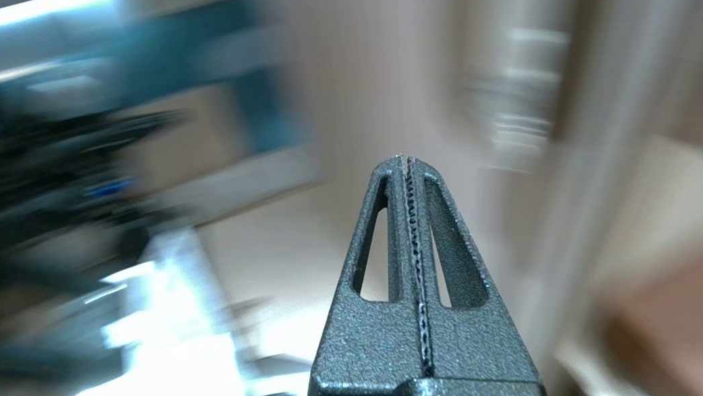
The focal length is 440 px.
In this image, which is closer: the spot at (501, 178) or the spot at (389, 21)? Use a full sentence.
Comparing how far the spot at (501, 178) and the spot at (389, 21) are from the camera, the nearer is the spot at (501, 178).
In this image, which is closer: the spot at (587, 151) or the spot at (400, 70)? Use a full sentence.
Comparing how far the spot at (587, 151) and the spot at (400, 70) are from the camera, the nearer is the spot at (587, 151).
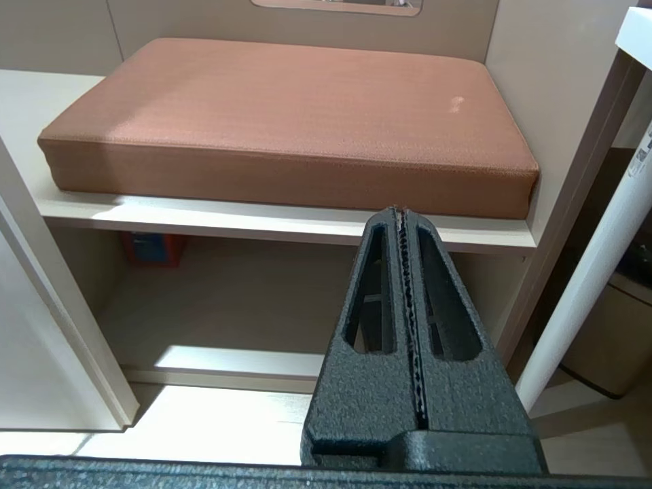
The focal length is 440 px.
In this image, which is closer: the spot at (13, 322) or the spot at (104, 383)? Use a full sentence.
Comparing how far the spot at (13, 322) and the spot at (104, 383) are from the camera, the nearer is the spot at (13, 322).
In this image, which is closer: the spot at (620, 342) or the spot at (104, 168)? Use a full sentence.
Comparing how far the spot at (620, 342) and the spot at (104, 168) are from the camera, the nearer is the spot at (104, 168).
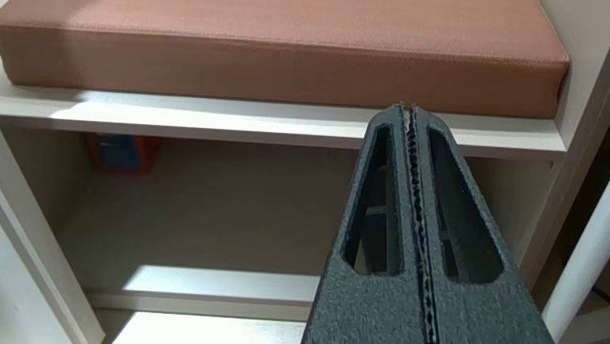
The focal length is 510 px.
In this image, which is closer: the spot at (94, 315) or the spot at (400, 54)? Use a full sentence.
Comparing how far the spot at (94, 315) and the spot at (400, 54) are from the camera, the nearer is the spot at (400, 54).
In this image, which is closer: the spot at (275, 257) or the spot at (536, 228)? Use a full sentence.
Comparing how far the spot at (275, 257) and the spot at (536, 228) are from the camera, the nearer is the spot at (536, 228).
